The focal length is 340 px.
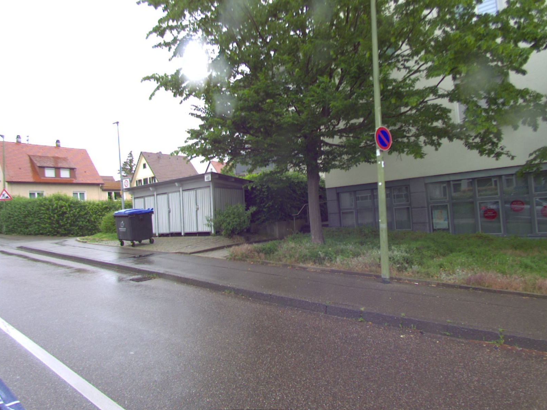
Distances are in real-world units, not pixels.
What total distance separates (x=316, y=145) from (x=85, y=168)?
4410 cm

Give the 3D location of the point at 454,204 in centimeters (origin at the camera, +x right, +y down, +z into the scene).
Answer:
(574, -2, 1117)

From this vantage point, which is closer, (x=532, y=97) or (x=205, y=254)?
(x=532, y=97)

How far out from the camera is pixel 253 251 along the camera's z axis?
8386 millimetres

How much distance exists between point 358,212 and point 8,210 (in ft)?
67.8

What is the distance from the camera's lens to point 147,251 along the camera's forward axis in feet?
36.4

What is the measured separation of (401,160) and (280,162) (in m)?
5.27

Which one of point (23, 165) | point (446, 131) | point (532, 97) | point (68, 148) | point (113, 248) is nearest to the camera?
point (532, 97)

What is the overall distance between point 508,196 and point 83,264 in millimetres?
12481

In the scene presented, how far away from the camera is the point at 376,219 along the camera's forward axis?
41.3 ft

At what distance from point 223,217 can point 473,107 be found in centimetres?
809

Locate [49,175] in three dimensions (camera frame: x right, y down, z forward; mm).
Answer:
(-26441, -3420, 38962)

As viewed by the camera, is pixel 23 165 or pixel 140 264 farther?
pixel 23 165

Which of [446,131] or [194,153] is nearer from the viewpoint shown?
[446,131]

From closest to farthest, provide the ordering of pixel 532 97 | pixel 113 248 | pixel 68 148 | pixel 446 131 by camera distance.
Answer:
pixel 532 97, pixel 446 131, pixel 113 248, pixel 68 148

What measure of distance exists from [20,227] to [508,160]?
24.5 metres

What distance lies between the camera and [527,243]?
862cm

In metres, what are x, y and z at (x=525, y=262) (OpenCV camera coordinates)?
(4.37, 0.96, 6.18)

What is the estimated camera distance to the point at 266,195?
13447mm

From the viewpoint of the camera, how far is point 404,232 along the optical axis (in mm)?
10701

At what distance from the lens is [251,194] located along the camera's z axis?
574 inches

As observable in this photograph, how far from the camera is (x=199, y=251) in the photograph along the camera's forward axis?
32.6ft

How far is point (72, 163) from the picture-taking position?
4304cm
